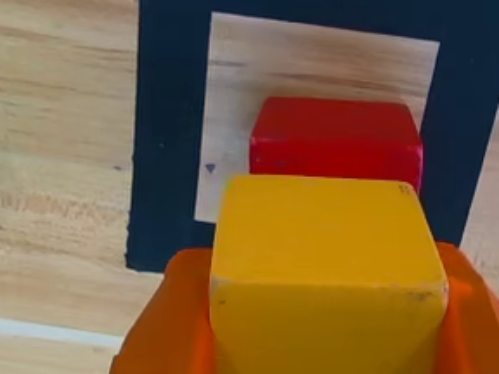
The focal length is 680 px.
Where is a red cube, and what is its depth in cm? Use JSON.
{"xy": [335, 139], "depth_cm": 15.7}
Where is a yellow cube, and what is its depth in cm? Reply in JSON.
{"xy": [326, 265], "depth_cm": 11.6}
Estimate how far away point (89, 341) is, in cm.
23.1
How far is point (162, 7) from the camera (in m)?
0.184
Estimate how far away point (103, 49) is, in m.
0.190
